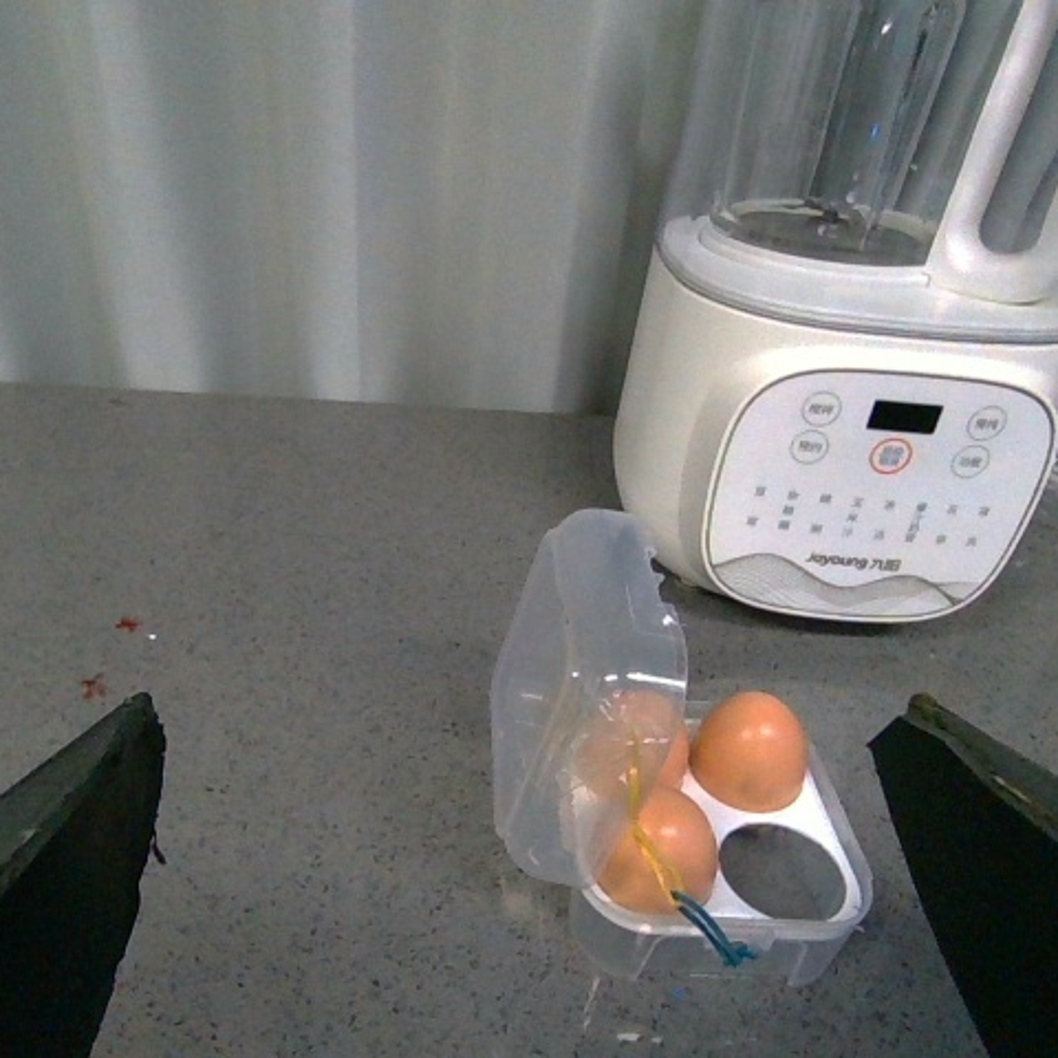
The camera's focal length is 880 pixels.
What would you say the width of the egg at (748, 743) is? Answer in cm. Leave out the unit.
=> 4.1
